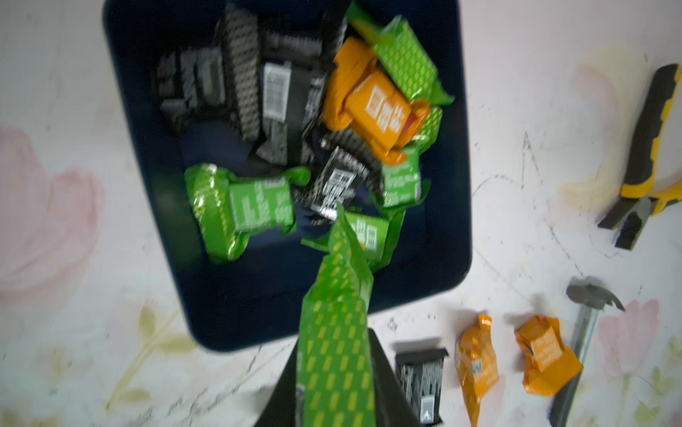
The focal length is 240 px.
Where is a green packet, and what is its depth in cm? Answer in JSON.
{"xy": [335, 374], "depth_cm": 6.1}
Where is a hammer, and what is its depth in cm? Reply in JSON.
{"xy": [590, 295], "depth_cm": 25.3}
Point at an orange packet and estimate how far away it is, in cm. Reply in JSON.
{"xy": [552, 363], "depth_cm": 25.3}
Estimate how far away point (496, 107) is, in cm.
21.6
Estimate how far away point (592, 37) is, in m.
0.225
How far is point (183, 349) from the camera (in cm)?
19.3
